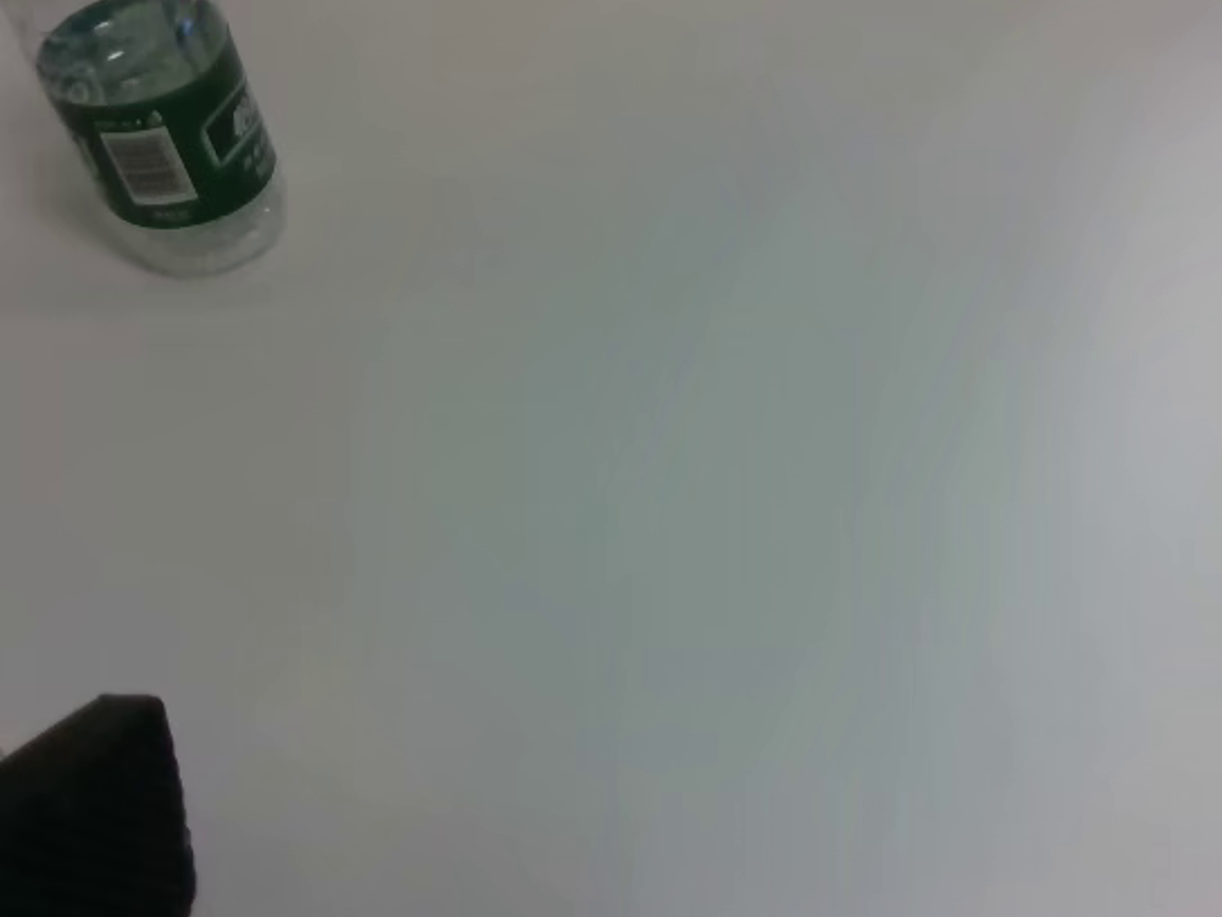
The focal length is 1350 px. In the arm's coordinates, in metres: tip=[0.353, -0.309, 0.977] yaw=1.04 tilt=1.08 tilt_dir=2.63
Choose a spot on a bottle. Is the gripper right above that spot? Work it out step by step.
Bottle: pixel (151, 122)
Spot straight below the gripper: below the image
Offset right in the image ≈ -0.173 m
Offset up in the image ≈ 0.286 m
Image right, in the arm's axes = (cos(yaw), sin(yaw)) = (cos(1.04), sin(1.04)) = (0.506, 0.862)
Image up, in the arm's axes = (-sin(yaw), cos(yaw)) = (-0.862, 0.506)
Move = offset right * image right + offset up * image up = -0.173 * (0.506, 0.862) + 0.286 * (-0.862, 0.506) = (-0.334, -0.004) m
Target = tip + move = (0.353, -0.309) + (-0.334, -0.004) = (0.019, -0.313) m
Distance to move = sqrt((-0.334)^2 + (-0.004)^2) = 0.334 m
Lined up (within 0.02 m)? 0.334 >= 0.02, so no
